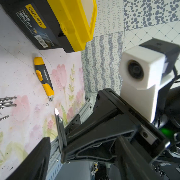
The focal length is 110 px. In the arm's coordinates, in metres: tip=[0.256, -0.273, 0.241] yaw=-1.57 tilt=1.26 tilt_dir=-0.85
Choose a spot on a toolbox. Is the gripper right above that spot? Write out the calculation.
Toolbox: at (64, 19)
Where the gripper would land: (62, 139)
Gap right in the image ≈ 0.066 m
Gap up in the image ≈ 0.195 m
Image right, in the arm's axes = (cos(yaw), sin(yaw)) = (cos(-1.57), sin(-1.57)) = (0.001, -1.000)
Image up, in the arm's axes = (-sin(yaw), cos(yaw)) = (1.000, 0.001)
Move = gap right × image right + gap up × image up = 0.066 × (0.001, -1.000) + 0.195 × (1.000, 0.001) = (0.195, -0.066) m
Target = tip + move = (0.256, -0.273) + (0.195, -0.066) = (0.451, -0.339) m
Length of the move = √(0.195² + (-0.066)²) = 0.206 m
Lined up (within 0.02 m)? 0.206 ≥ 0.02, so no
